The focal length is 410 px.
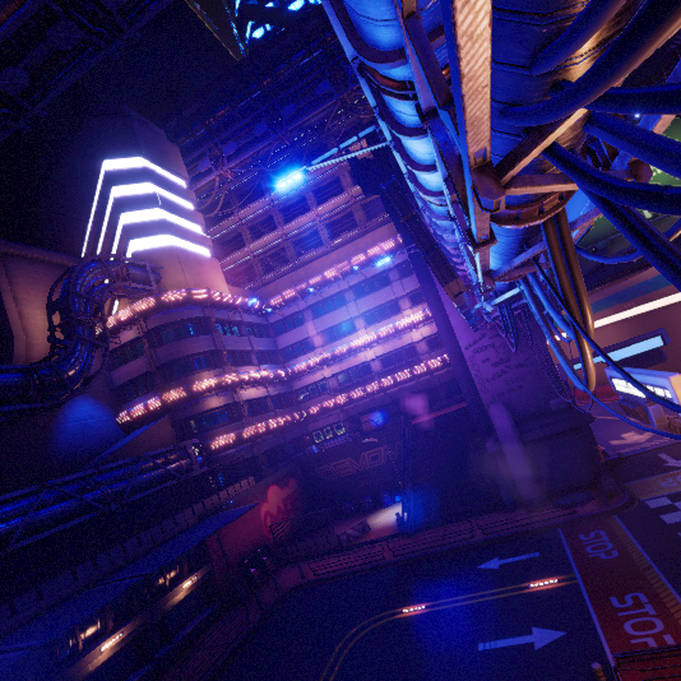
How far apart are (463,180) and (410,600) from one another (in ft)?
61.3

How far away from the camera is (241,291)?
145ft

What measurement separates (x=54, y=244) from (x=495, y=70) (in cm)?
4492

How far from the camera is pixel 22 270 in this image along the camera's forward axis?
3261 centimetres

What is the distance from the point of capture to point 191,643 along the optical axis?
856 inches

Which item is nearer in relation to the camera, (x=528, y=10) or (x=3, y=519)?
(x=528, y=10)

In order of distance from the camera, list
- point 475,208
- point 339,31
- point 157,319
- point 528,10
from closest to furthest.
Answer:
point 528,10
point 475,208
point 339,31
point 157,319

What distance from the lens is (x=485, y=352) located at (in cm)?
2489

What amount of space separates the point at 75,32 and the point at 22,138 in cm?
5044

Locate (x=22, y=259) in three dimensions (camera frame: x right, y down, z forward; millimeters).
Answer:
(-24270, -6056, 33011)

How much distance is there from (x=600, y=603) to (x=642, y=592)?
1411 millimetres

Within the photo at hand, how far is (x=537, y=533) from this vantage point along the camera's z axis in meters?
19.5

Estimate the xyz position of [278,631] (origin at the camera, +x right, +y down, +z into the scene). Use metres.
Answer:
(-3.06, 14.64, 19.71)

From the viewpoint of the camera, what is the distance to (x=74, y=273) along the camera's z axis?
2762 cm

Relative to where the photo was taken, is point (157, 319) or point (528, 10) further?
point (157, 319)

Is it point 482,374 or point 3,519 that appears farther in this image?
point 482,374

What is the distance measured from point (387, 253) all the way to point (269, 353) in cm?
1601

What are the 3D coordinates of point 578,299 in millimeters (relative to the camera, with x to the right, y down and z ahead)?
(3998, -677, 6701)

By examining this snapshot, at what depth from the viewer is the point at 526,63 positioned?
9.84 ft

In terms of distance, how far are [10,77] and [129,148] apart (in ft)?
82.2

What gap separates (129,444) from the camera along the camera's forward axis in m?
28.3

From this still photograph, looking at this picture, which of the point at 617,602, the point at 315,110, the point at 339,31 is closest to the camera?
the point at 339,31

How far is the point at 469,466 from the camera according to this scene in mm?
27880
